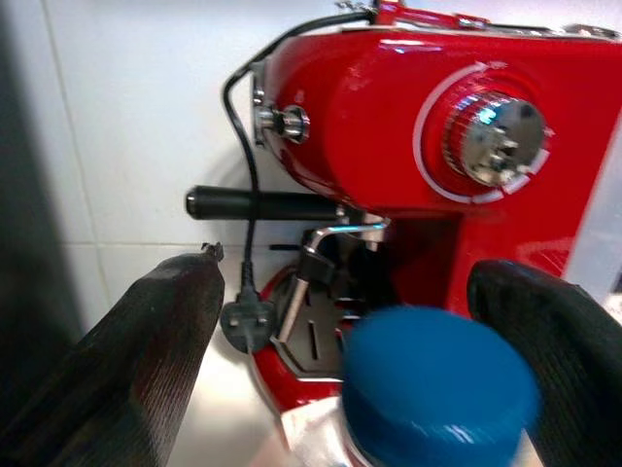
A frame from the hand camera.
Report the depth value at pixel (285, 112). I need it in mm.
204 mm
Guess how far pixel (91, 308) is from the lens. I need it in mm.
497 mm
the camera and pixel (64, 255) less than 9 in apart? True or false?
False
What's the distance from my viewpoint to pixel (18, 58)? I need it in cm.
37.4 cm
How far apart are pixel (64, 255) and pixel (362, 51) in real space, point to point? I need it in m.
0.435 m
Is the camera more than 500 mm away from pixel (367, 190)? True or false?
False
